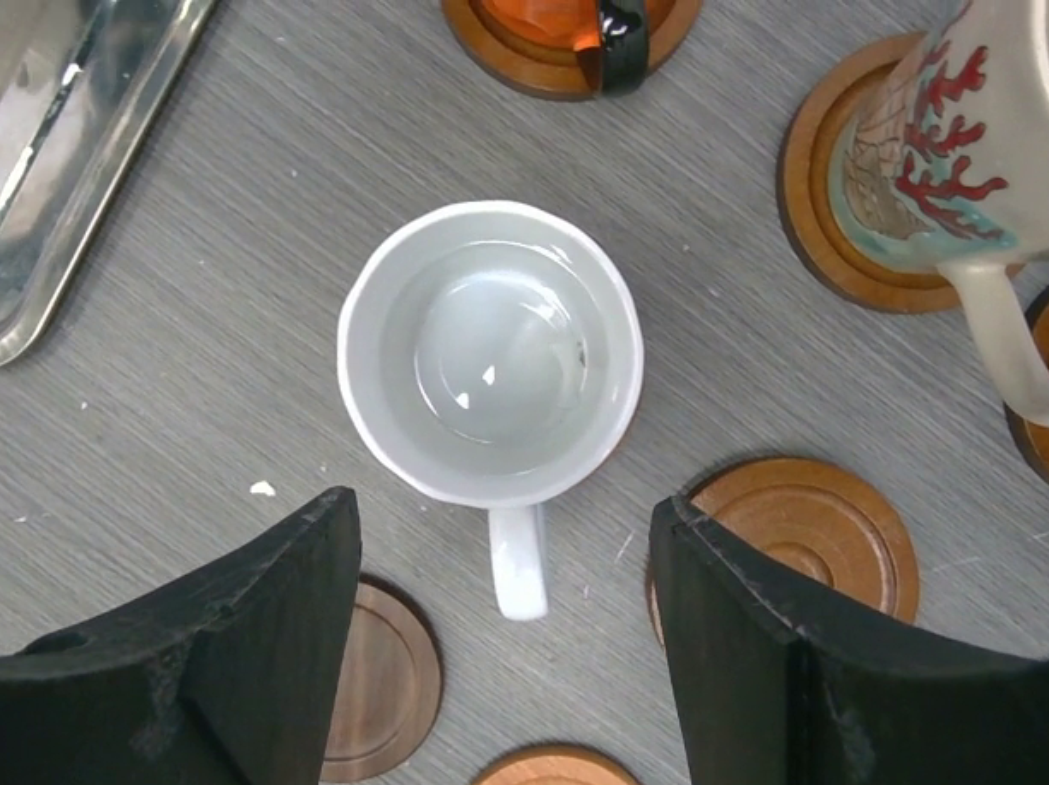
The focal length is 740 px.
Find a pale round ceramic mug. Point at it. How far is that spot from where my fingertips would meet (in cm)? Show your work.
Where the fingertips would meet: pixel (503, 509), depth ≈ 14.9 cm
Pale round ceramic mug: pixel (488, 337), depth ≈ 30.1 cm
Ahead = object depth − fingertip depth = 30.1 − 14.9 = 15.2 cm
Right of the fingertips ≈ -0.9 cm
Down from the fingertips ≈ -5.1 cm
Distance = √(ahead² + right² + down²) = √(15.2² + (-0.9)² + (-5.1)²) = 16.1 cm
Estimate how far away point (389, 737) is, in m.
0.310
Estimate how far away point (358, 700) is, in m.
0.309
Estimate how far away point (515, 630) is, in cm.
31.4
